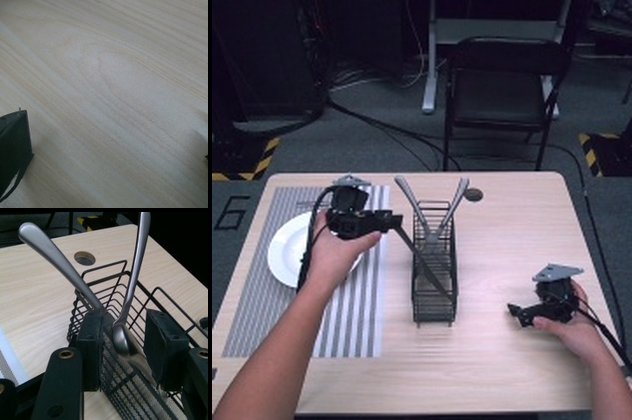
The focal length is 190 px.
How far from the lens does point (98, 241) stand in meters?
0.48

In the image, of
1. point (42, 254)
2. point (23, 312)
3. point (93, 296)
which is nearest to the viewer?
point (42, 254)

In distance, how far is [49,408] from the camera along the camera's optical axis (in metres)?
0.05

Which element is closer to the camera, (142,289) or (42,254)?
(42,254)

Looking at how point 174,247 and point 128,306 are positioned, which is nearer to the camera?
point 128,306

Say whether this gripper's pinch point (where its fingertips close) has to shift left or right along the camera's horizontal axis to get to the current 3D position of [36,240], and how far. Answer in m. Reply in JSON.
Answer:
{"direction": "left", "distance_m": 0.069}

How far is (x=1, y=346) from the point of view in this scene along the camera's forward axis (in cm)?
27.4

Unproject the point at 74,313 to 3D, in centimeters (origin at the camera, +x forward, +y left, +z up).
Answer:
(23.4, 3.6, 0.4)

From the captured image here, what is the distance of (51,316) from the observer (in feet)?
1.06

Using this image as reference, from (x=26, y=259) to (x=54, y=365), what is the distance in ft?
1.22

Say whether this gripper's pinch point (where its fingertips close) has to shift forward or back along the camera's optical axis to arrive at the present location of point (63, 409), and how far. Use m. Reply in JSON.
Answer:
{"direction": "back", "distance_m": 0.066}

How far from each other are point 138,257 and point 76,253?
24.8cm

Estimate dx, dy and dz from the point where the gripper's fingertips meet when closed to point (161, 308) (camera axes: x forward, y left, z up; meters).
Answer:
(0.103, -0.054, 0.016)

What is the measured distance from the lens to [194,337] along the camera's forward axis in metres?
0.37

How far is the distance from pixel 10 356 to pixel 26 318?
66 millimetres

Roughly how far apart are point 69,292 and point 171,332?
0.989 ft

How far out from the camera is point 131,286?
22.3 centimetres

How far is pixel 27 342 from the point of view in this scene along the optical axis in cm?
28.8

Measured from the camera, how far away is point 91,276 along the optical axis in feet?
1.31

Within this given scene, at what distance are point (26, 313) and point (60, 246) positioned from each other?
0.647 ft

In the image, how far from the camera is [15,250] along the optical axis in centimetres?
39.0

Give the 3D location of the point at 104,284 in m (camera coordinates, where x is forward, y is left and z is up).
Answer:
(0.399, -0.001, 0.067)

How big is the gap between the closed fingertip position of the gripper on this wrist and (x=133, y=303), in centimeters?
28.2

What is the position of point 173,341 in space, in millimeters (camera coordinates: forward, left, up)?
(74, -28, -10)

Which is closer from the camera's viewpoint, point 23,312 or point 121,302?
point 23,312

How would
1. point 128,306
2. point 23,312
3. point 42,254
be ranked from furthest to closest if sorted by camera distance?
1. point 23,312
2. point 128,306
3. point 42,254

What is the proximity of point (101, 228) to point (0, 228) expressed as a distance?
30.72 inches
